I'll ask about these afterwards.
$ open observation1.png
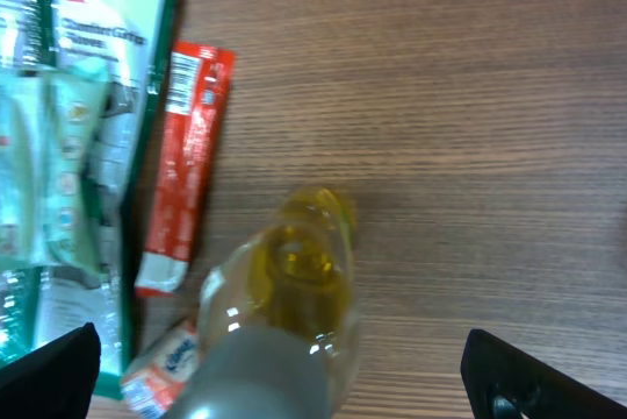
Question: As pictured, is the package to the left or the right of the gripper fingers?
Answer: left

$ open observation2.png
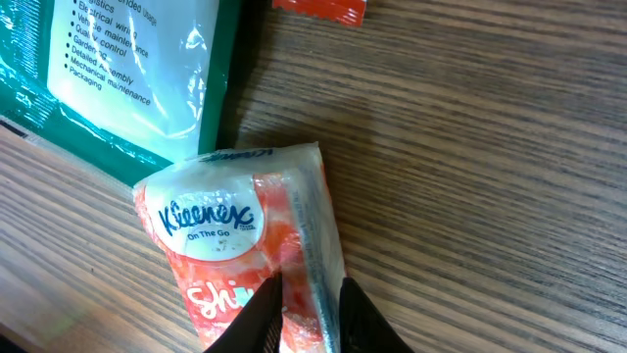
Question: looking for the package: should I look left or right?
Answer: left

